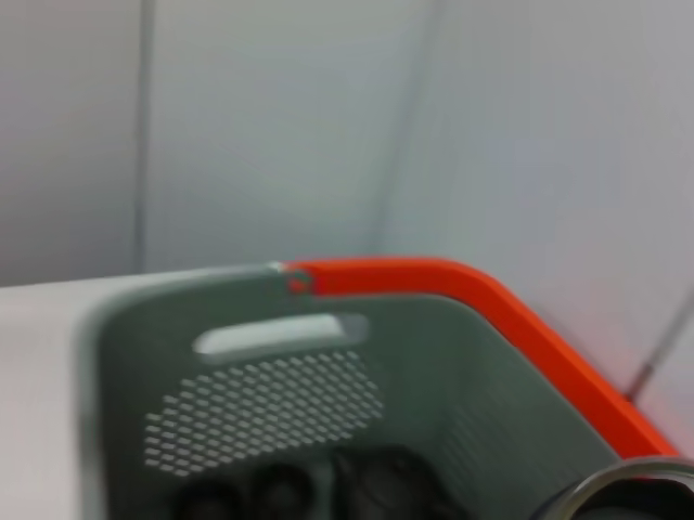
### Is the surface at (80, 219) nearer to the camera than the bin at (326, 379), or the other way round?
bin at (326, 379)

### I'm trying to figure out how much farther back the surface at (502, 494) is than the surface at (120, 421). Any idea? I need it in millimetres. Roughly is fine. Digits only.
76

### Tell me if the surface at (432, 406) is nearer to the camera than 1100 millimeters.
Yep.

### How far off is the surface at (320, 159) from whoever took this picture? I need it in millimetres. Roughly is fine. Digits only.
740

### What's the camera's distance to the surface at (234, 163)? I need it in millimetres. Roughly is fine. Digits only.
712

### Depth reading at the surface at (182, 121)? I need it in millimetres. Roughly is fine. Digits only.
667

